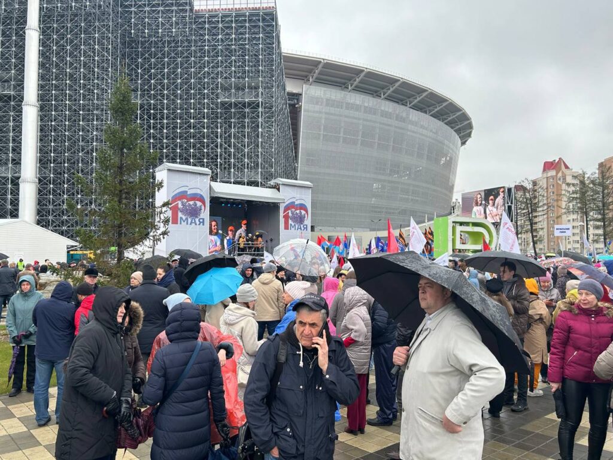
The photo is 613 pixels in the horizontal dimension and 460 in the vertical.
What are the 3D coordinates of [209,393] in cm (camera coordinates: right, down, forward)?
(-73, 123, 352)

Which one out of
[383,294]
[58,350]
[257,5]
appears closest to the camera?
[383,294]

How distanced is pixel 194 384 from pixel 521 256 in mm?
5032

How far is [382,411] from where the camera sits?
19.3 feet

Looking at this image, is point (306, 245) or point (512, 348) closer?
point (512, 348)

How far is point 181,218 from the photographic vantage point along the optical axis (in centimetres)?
3014

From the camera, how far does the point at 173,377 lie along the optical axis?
10.6 feet

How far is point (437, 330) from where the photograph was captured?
2.63m

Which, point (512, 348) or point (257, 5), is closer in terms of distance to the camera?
point (512, 348)

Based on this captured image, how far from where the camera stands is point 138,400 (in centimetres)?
354

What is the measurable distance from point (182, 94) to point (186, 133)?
3.36 meters

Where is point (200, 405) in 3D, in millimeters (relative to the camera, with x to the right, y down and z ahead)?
(-746, 1236, 3297)

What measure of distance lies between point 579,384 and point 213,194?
3034cm

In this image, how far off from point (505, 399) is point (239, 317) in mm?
4271

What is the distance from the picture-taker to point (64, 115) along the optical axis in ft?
119

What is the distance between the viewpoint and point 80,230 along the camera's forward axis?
1098cm

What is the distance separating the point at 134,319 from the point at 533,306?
5.33 metres

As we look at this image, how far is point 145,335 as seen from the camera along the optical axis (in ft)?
19.3

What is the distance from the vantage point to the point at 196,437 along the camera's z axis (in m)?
3.25

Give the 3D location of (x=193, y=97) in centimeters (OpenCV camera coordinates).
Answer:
(-951, -1117, 3934)

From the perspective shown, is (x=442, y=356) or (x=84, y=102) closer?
(x=442, y=356)

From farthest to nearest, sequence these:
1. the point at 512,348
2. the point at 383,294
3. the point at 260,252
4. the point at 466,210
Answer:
the point at 466,210 > the point at 260,252 > the point at 383,294 > the point at 512,348

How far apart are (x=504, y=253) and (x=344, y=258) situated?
1141 centimetres
